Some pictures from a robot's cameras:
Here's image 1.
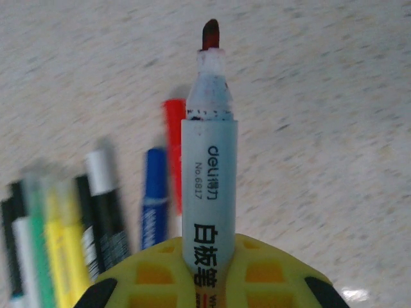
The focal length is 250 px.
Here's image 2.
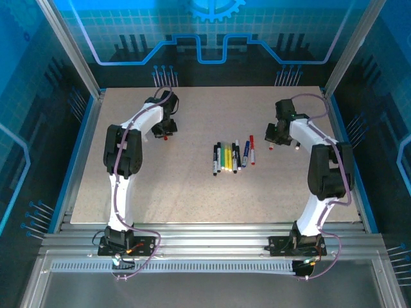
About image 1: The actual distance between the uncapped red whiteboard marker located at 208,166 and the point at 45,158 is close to 0.196 metres.
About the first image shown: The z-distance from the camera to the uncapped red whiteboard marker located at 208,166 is 0.066 metres.
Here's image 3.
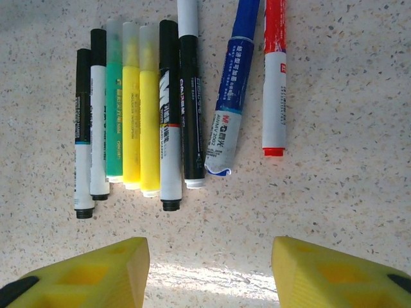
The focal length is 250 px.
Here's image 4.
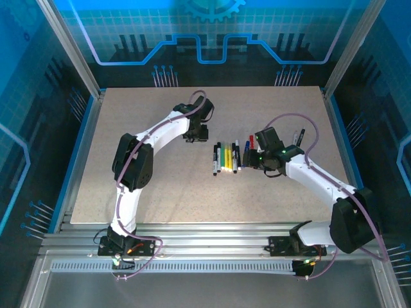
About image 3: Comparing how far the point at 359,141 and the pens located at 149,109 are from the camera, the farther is the pens located at 149,109.
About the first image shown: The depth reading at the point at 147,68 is 0.181 metres.
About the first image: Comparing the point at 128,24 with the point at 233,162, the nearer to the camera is the point at 233,162.
